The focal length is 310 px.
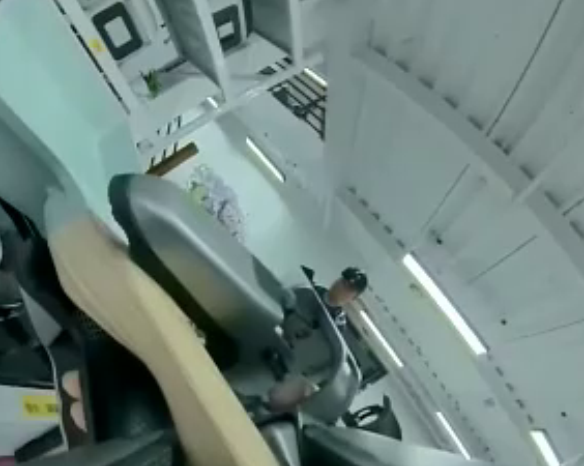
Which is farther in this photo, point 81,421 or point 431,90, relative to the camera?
point 431,90

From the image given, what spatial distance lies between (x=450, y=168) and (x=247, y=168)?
12.445ft

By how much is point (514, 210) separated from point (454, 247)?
935 millimetres

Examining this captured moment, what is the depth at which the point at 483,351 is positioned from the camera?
105.11 inches

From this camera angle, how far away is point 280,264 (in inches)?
197.80

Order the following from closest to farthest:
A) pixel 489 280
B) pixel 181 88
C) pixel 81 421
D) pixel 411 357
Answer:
pixel 81 421
pixel 181 88
pixel 489 280
pixel 411 357

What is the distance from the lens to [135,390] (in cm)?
9.7

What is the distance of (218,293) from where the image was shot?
0.10m

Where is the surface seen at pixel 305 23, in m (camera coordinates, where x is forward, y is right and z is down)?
(2.113, 0.131, -1.512)

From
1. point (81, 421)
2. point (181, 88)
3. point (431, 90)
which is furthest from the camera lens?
point (431, 90)

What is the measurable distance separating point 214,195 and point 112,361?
0.42 meters

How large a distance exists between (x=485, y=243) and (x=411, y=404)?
3.56 m

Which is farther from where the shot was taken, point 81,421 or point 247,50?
point 247,50

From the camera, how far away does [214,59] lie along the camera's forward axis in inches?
51.15

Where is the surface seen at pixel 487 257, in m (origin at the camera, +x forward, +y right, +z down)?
(2.717, 1.810, 0.185)

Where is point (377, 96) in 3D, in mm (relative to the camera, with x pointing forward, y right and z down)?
(2836, 803, -1264)

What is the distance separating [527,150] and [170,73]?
2280mm

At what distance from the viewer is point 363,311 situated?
531.0 cm

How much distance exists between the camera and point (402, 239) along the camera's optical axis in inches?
151.89

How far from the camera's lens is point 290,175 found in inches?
218.46

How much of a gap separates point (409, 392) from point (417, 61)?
4.90m

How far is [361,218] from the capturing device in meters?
4.17

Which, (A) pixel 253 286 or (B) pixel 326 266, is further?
(B) pixel 326 266
